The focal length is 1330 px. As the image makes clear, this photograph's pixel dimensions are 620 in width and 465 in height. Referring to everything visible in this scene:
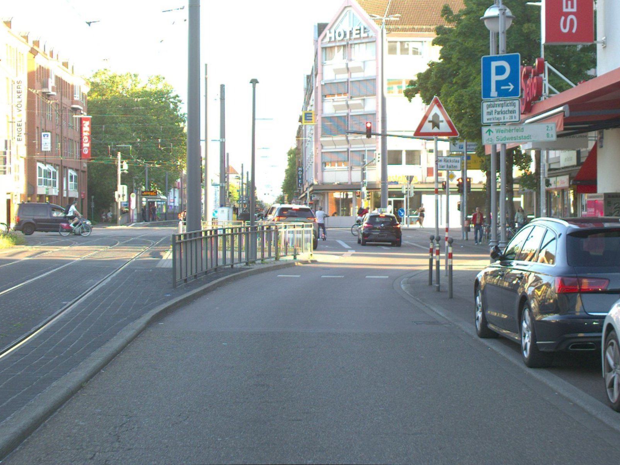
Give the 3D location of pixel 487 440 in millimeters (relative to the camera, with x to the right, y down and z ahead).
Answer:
(1202, 1403, 9026)

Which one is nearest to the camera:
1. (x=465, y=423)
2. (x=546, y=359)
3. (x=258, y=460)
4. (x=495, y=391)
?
(x=258, y=460)

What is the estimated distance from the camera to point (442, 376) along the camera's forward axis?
12469mm

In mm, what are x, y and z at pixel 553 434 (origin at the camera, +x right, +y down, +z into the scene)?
(1698, 1402, 9315)

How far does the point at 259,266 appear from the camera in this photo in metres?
31.6

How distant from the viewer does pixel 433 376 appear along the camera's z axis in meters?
12.5

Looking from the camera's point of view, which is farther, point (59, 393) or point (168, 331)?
point (168, 331)

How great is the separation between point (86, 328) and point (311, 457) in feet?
26.6

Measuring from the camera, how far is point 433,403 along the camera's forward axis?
34.8ft

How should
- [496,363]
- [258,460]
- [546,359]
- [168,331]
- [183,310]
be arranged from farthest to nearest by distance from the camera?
[183,310], [168,331], [496,363], [546,359], [258,460]

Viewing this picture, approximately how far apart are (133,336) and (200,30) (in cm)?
1615

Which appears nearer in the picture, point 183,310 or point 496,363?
point 496,363

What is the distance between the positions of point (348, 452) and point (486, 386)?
358 cm

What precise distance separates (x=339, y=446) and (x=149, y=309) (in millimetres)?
10056

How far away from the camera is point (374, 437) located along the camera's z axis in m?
9.09

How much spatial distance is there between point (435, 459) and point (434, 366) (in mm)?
4860

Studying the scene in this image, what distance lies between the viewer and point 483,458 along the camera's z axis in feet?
27.5

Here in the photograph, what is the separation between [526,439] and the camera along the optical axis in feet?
29.9

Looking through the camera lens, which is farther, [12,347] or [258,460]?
[12,347]

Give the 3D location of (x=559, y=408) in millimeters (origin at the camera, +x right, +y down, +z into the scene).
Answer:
(1986, 1390, 10620)

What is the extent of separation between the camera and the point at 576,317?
1195 centimetres

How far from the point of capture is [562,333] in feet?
38.9

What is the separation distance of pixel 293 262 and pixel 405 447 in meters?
25.0
